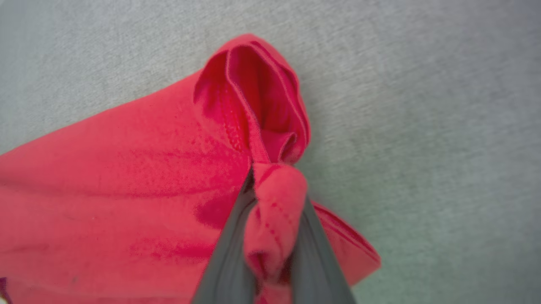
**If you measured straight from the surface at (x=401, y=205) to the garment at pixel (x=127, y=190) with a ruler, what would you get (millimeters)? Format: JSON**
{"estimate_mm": 153}

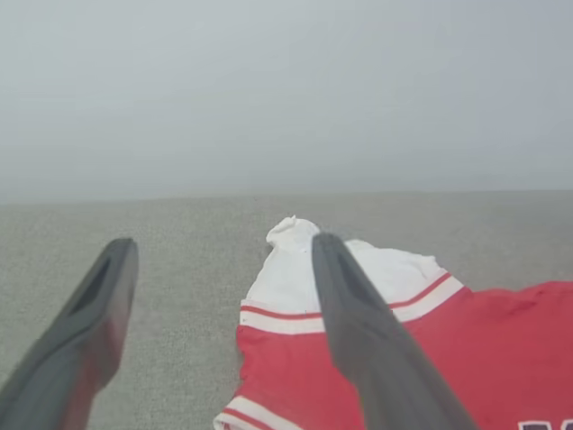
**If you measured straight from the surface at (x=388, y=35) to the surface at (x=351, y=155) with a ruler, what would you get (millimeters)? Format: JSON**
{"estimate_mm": 170}

